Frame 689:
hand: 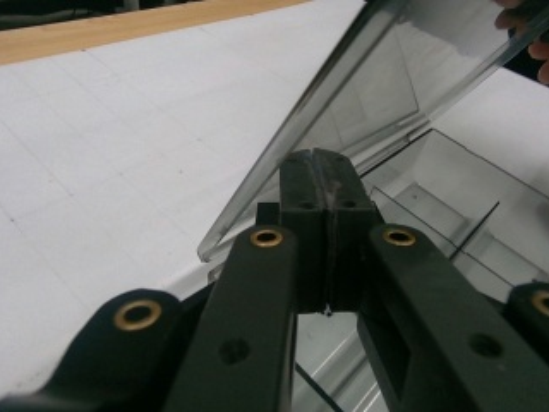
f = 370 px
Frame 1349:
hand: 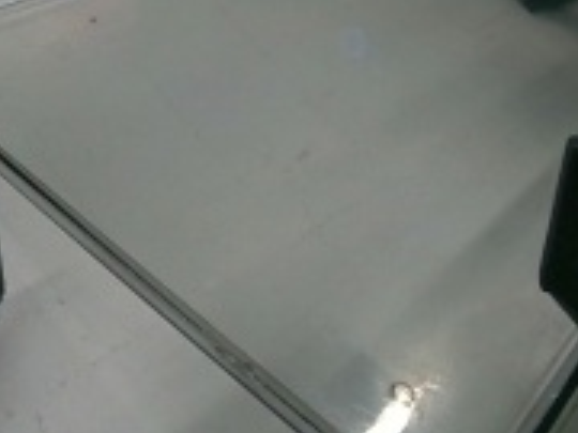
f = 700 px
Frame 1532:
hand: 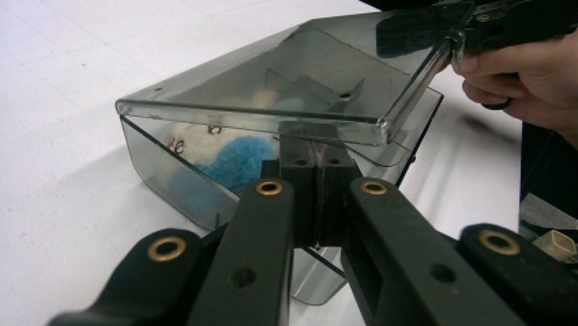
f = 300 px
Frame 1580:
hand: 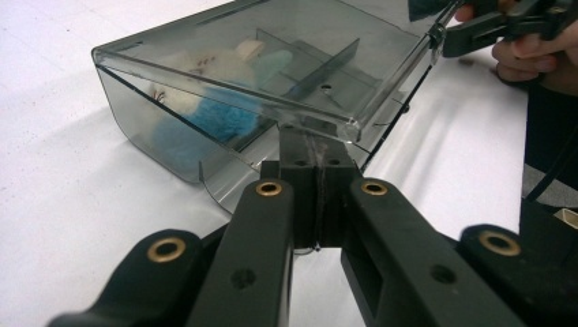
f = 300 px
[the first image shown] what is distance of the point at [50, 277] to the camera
Roughly 18.1 cm
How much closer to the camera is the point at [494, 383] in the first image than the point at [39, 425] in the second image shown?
5.6 cm
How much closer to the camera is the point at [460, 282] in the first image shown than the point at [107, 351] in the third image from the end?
4.8 cm
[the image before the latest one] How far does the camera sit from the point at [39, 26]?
Roughly 24.1 cm
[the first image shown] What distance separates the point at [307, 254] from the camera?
Roughly 8.6 cm
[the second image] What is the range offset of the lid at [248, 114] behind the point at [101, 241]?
Roughly 3.2 cm
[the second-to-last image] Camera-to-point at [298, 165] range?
Roughly 8.6 cm
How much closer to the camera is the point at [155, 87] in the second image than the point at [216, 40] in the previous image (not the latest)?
14.9 cm
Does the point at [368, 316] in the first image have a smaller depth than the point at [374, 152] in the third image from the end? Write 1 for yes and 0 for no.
1
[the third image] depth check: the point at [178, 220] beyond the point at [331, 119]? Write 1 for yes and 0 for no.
1
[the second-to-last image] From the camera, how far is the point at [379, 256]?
Roughly 6.2 cm
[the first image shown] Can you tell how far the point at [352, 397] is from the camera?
Roughly 16.2 cm
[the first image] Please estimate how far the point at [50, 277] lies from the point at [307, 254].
Roughly 15.0 cm
